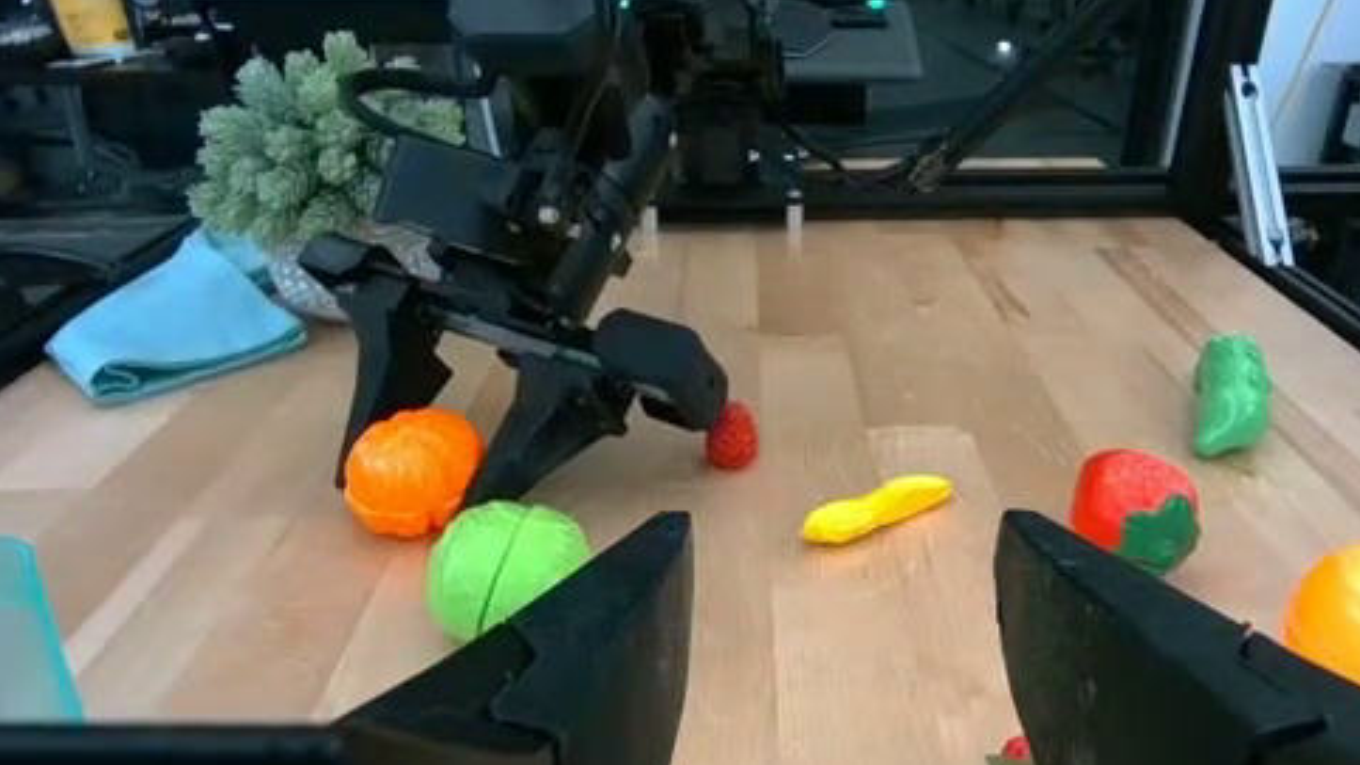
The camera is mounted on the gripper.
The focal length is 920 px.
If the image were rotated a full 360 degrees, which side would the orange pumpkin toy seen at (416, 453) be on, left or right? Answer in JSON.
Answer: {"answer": "left"}
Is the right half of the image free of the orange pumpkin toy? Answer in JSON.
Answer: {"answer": "yes"}
